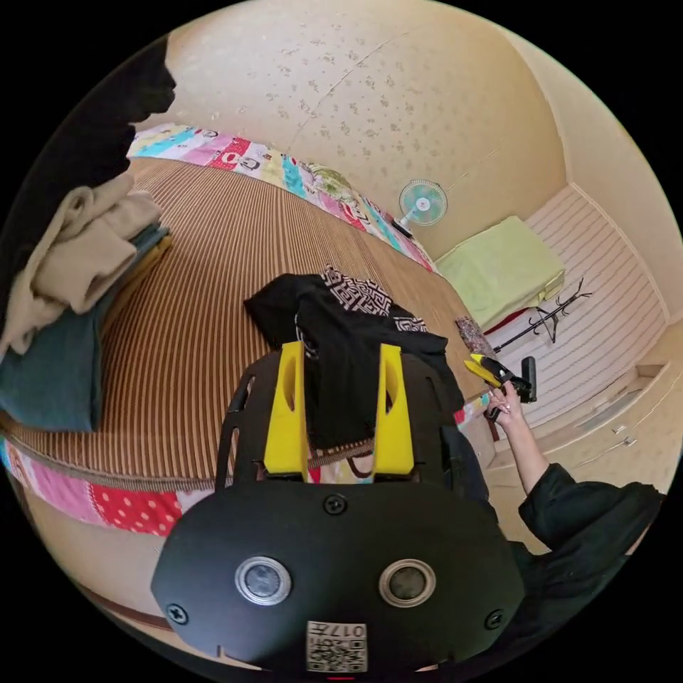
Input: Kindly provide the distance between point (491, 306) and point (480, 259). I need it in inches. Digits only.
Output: 24.0
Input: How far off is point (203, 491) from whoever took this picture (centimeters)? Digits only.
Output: 15.6
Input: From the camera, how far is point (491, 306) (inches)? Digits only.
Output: 76.1
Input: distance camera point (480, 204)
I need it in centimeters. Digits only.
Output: 158.4
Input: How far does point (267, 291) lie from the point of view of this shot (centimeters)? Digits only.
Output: 32.3
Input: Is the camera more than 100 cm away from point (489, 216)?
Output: Yes.
